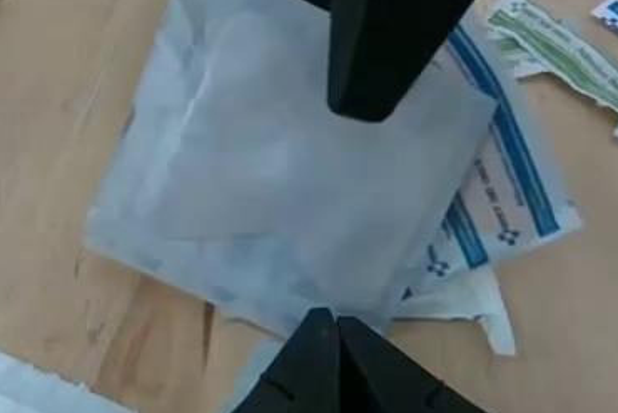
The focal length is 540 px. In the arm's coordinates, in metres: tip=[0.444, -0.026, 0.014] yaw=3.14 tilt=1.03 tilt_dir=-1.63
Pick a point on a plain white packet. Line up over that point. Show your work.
Plain white packet: at (271, 203)
Spot straight below the gripper: (340, 343)
Gap right in the image ~ -0.015 m
Gap up in the image ~ 0.023 m
Image right, in the arm's axes = (cos(yaw), sin(yaw)) = (cos(3.14), sin(3.14)) = (-1.000, 0.002)
Image up, in the arm's axes = (-sin(yaw), cos(yaw)) = (-0.002, -1.000)
Move = gap right * image right + gap up * image up = -0.015 * (-1.000, 0.002) + 0.023 * (-0.002, -1.000) = (0.015, -0.023) m
Target = tip + move = (0.444, -0.026) + (0.015, -0.023) = (0.459, -0.049) m
Distance to move = sqrt(0.015**2 + (-0.023)**2) = 0.027 m
Lined up to begin with (within 0.02 m)? 0.027 >= 0.02, so no
